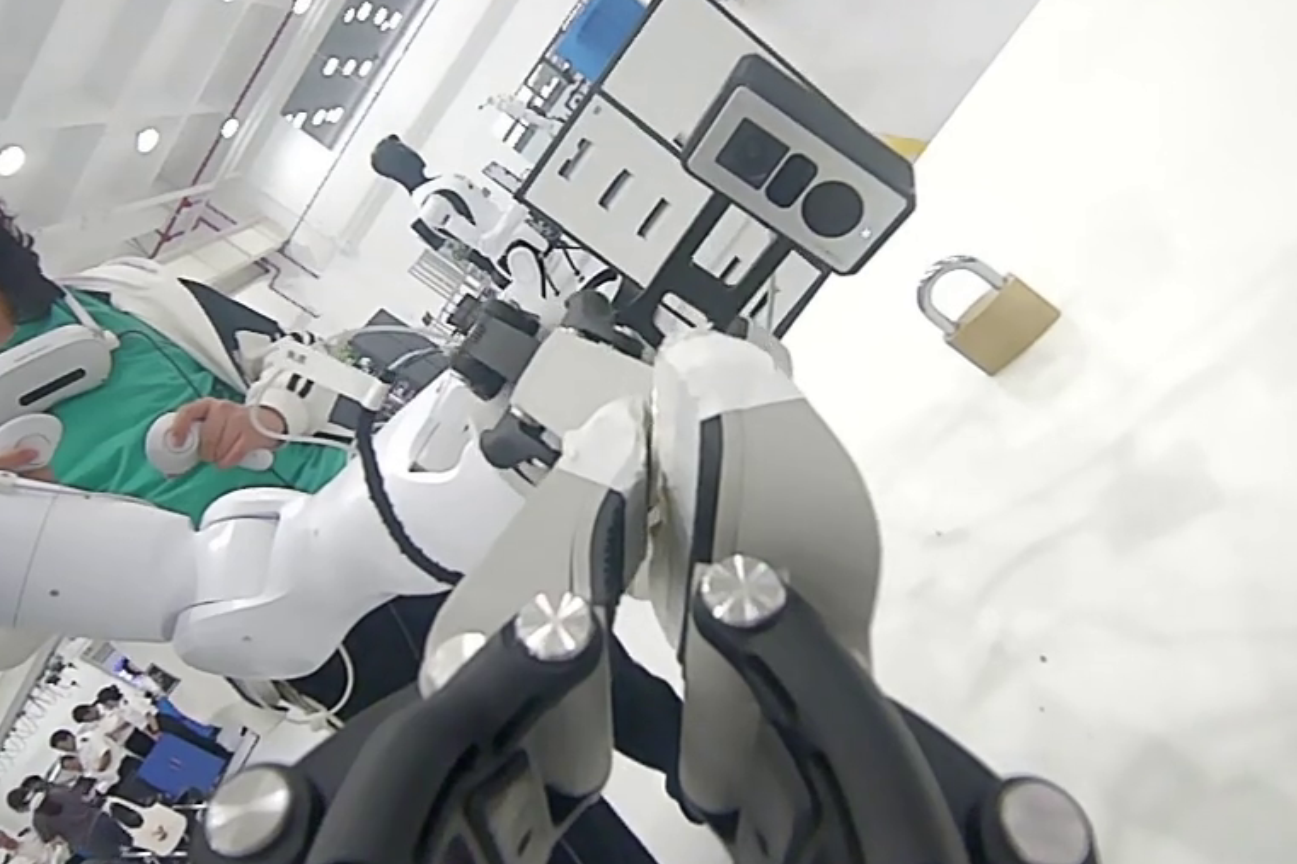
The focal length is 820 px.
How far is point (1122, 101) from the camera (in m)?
0.43
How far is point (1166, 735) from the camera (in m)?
0.23
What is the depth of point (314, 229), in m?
6.44
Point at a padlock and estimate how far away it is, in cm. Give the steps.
Pixel: (1004, 322)
Edge pixels: (952, 347), (1008, 274)
Apparent span = √((1008 - 952)² + (347 - 274)²) = 92 px
Actual span ≈ 4.3 cm
Distance from the camera = focal length · actual span / apparent span = 820 · 4.3 / 92 = 38.3 cm
